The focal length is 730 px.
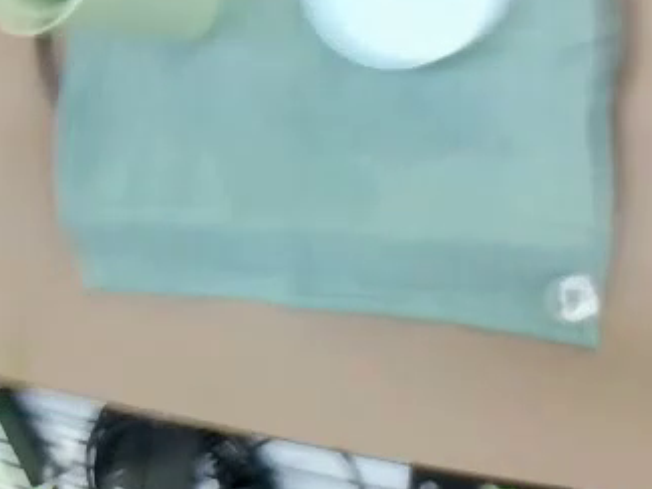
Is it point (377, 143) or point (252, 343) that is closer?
point (377, 143)

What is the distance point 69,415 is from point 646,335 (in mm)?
623

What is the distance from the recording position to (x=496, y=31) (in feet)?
1.45

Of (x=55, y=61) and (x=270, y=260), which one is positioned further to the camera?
(x=55, y=61)

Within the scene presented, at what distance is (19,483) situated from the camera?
82.6 cm

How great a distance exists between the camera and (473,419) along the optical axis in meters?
0.48

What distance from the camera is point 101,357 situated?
581 mm

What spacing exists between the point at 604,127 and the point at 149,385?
0.39 meters

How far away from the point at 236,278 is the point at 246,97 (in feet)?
0.43

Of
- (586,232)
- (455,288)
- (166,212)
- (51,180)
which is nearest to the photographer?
(586,232)

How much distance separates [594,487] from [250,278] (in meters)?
0.28

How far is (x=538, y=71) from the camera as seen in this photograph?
1.428 feet

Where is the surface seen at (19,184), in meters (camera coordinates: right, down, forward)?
(-0.261, -0.055, 0.588)

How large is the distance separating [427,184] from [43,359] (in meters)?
0.37

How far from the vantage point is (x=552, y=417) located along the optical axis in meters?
0.46

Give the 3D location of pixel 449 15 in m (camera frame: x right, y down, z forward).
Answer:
(0.072, -0.131, 0.401)

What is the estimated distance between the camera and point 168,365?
55.9cm

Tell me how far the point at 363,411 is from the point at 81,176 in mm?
275

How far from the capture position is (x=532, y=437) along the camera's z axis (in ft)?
1.54

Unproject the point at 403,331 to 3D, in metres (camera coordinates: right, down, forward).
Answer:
(0.053, 0.058, 0.491)

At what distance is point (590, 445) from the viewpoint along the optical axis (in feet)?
1.50

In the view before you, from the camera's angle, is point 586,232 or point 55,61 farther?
point 55,61

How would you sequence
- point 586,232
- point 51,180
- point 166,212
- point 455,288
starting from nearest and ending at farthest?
1. point 586,232
2. point 455,288
3. point 166,212
4. point 51,180
